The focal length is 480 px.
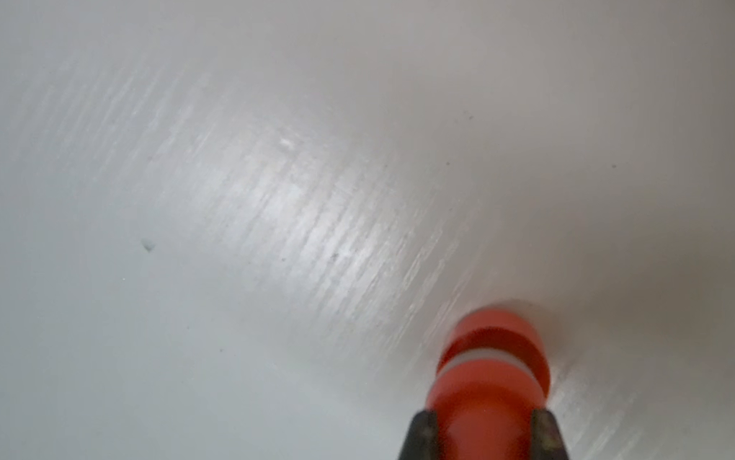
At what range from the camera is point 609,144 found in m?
0.099

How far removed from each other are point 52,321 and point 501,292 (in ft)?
0.352

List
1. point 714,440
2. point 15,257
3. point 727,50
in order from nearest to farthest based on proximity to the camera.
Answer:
point 727,50, point 714,440, point 15,257

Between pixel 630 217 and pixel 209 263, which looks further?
pixel 209 263

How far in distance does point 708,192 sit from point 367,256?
8.1cm

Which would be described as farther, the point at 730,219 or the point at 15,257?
the point at 15,257

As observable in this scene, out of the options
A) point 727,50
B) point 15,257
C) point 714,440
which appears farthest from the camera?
point 15,257

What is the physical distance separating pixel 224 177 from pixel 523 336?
0.076 metres

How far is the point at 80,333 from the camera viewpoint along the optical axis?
0.139 m

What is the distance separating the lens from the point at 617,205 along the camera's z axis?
0.102m

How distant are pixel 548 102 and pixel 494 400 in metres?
0.058

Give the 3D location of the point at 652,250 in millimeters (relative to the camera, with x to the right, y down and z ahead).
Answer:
(67, 5, 103)

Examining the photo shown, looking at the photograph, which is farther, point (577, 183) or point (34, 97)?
point (34, 97)

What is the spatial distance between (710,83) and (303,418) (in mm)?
123

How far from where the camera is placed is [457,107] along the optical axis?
0.343 ft

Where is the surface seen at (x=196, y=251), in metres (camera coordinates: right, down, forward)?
(-0.038, 0.004, 0.127)

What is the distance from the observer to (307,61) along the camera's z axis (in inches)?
4.30

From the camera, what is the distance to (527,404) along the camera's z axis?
3.41 inches

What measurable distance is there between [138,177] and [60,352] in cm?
4.6

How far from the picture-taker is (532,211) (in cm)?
10.7

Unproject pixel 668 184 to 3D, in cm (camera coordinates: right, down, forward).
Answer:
(6.9, -0.9, 9.8)

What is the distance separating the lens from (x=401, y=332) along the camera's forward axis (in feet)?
0.400

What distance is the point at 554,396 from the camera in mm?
118
